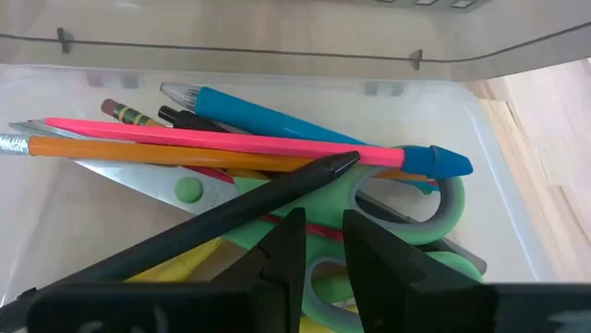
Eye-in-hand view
Input: In the gripper's own frame, where vertically is the pink pencil at (231, 143) compared with the gripper's line of pointing?
[A] 24 millimetres up
[B] 24 millimetres down
Output: A
Input: how far ahead of the gripper tips is the orange pencil at (138, 152) along its axis
A rough figure will do.
Output: 12 millimetres
Input: How far must I push the gripper forward so the fingertips line up with the blue marker?
[A] 33 millimetres
[B] 17 millimetres
Output: A
Input: Current distance from fingertips to the dark pen? A rough figure will do.
Output: 34 millimetres
Input: Where is the blue marker vertically relative to where my hand is pointing, in the wrist camera image?
[A] 31 millimetres down
[B] 31 millimetres up
Output: B
Input: Please estimate how far the pink pencil at (231, 143) lies ahead of the gripper tips along its pointing axis. A rough figure will do.
Output: 15 millimetres
